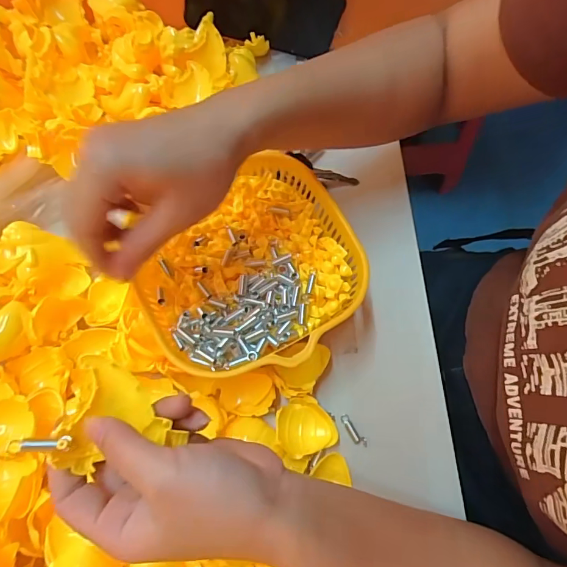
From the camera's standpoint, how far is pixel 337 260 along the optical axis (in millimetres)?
327

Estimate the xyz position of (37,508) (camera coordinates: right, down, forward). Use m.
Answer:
(-0.165, 0.151, 0.273)

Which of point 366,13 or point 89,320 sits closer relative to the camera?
point 89,320

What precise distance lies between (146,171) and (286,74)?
0.380 ft

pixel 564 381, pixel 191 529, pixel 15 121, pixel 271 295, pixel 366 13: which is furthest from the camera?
pixel 366 13

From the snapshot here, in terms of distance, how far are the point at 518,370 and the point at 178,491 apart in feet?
0.765

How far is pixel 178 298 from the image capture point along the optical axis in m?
0.326

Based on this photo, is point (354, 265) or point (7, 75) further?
point (7, 75)

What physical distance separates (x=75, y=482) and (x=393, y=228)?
341 millimetres

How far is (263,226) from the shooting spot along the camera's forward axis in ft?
1.119

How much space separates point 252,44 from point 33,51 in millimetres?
218

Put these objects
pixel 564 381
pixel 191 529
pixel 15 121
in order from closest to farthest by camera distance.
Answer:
1. pixel 191 529
2. pixel 564 381
3. pixel 15 121

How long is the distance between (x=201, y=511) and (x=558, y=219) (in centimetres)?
26.6

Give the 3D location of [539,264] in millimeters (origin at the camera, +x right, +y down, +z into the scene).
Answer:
(169, -12, 268)

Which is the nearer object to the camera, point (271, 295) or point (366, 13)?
point (271, 295)

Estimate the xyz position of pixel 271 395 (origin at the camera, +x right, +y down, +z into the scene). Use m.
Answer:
(-0.010, 0.087, 0.314)

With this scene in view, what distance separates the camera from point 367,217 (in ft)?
1.373

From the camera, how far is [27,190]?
0.384m

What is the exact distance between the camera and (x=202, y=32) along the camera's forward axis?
16.09 inches

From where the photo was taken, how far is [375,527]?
0.754 feet

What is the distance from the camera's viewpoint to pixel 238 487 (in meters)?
0.196

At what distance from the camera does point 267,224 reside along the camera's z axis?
1.122 feet

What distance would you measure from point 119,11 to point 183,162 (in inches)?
11.21
